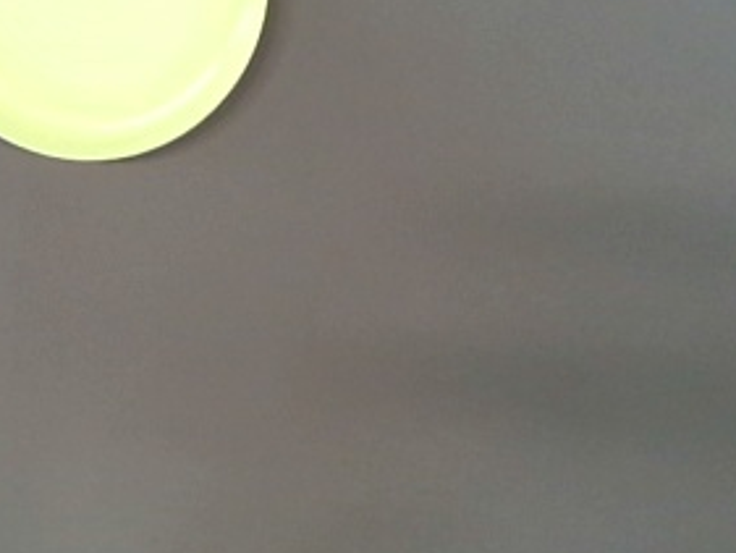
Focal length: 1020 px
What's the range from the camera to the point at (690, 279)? 58.7 centimetres
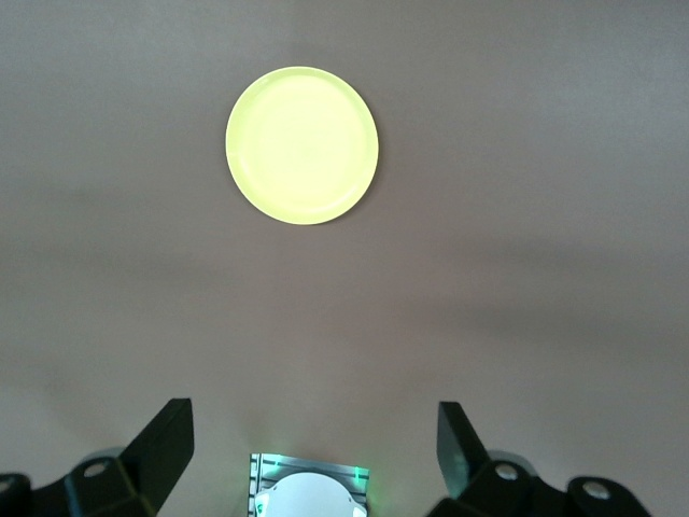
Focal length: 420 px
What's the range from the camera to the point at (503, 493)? 9.7 centimetres
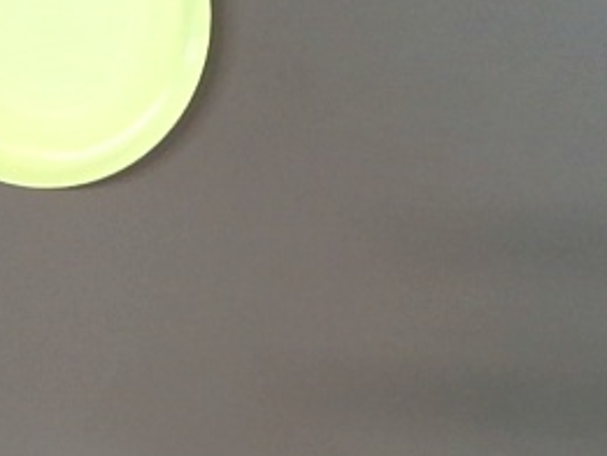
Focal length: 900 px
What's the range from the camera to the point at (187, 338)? 54.9 centimetres
